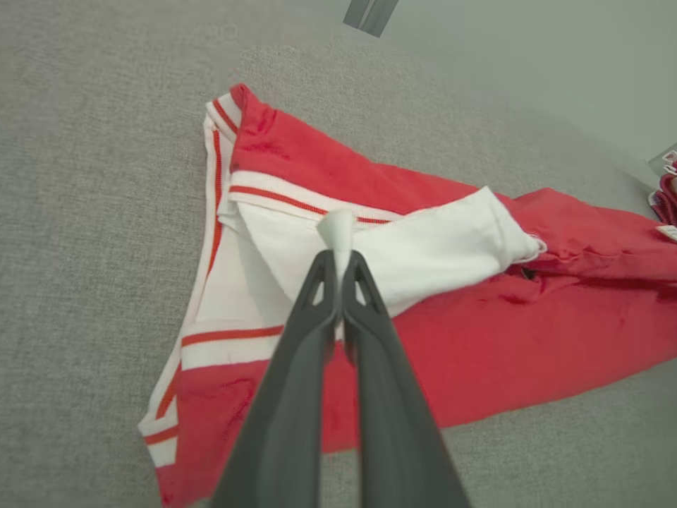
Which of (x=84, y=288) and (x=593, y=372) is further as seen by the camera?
(x=593, y=372)

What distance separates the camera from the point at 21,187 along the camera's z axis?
13.7 cm

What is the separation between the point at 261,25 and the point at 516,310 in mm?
287

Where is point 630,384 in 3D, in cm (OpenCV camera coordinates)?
(21.3, 9.5, 25.2)

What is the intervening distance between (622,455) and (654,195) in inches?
14.79

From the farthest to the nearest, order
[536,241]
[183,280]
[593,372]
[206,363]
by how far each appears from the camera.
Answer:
1. [593,372]
2. [536,241]
3. [183,280]
4. [206,363]

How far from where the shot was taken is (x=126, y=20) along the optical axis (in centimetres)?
20.8

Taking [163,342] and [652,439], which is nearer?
[163,342]

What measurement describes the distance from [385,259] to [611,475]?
0.714 ft

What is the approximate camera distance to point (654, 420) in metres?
0.250

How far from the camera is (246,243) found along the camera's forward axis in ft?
0.535

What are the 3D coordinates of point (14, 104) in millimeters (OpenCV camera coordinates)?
(-155, -72, 151)

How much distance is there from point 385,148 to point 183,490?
223 mm

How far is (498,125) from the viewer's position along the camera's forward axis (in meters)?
0.355

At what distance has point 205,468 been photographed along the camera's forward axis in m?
0.120

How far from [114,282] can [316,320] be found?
104mm

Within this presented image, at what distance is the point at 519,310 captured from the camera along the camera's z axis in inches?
8.83

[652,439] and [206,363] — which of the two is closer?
[206,363]

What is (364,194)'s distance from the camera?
18.9 cm

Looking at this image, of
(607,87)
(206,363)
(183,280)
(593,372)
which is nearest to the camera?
(206,363)

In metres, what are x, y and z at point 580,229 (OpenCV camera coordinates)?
(0.173, -0.018, 0.247)

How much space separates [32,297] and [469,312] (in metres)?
0.209

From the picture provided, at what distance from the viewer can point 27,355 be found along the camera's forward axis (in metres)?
0.117
